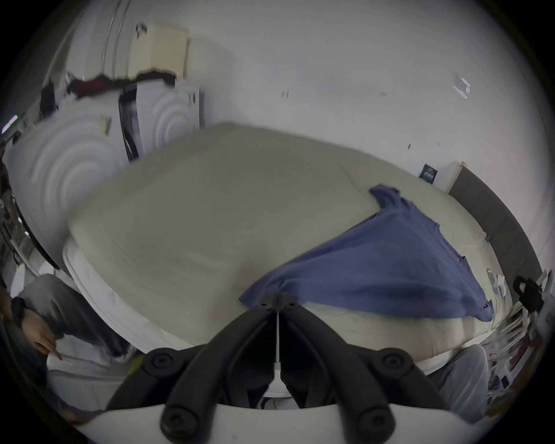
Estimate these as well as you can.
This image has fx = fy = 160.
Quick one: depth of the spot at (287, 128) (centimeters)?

Around 103.9 centimeters

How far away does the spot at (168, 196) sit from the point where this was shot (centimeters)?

Around 29.7 centimeters

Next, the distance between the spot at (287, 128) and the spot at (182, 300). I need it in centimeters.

Around 116.9 centimeters

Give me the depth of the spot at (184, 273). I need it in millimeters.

Around 197 millimeters

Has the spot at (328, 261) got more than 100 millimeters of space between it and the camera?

Yep

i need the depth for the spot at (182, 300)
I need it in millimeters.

Around 171 millimeters

